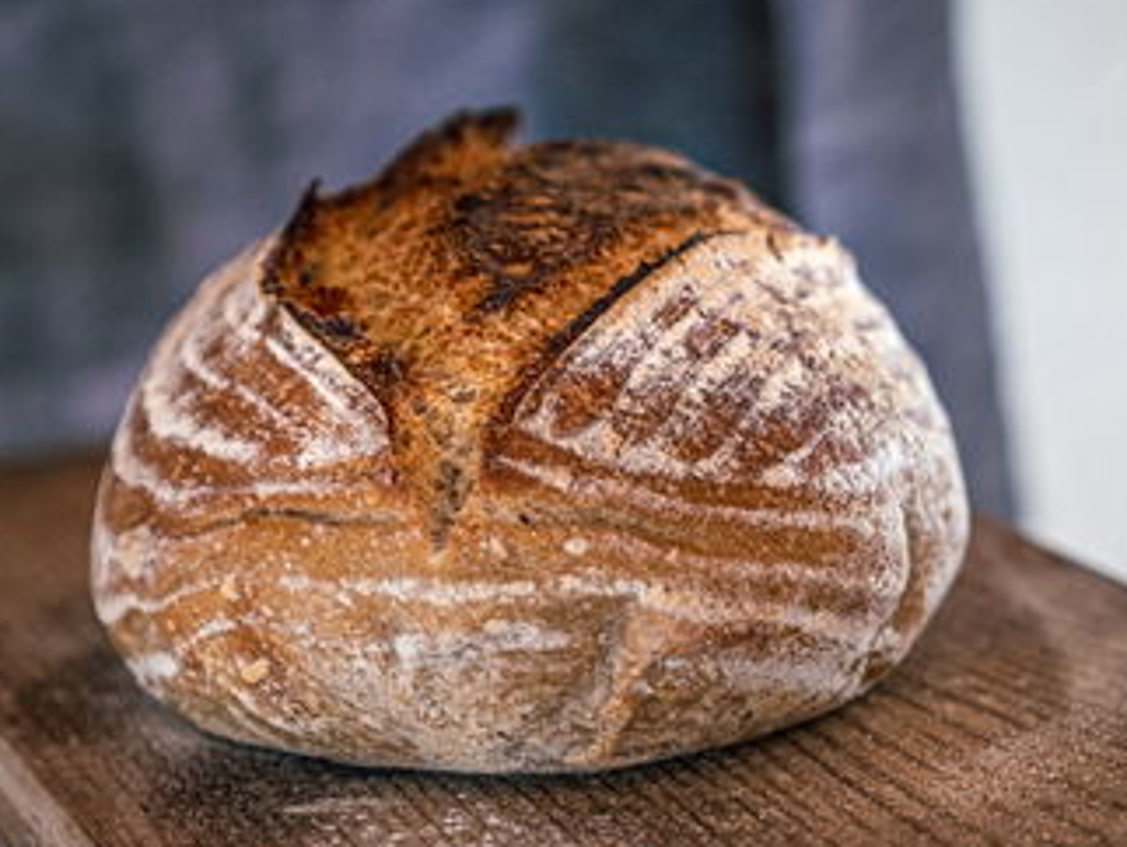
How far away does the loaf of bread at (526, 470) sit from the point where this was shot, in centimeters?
Maybe 74.7 centimeters.
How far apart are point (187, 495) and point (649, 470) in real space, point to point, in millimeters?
I'd say 124 millimeters.
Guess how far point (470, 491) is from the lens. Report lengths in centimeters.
It's about 74.8 centimeters away.
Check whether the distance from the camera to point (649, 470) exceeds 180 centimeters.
no
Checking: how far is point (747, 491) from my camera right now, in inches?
That's 29.7 inches.
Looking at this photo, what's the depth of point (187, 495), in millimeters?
I'd say 787 millimeters.
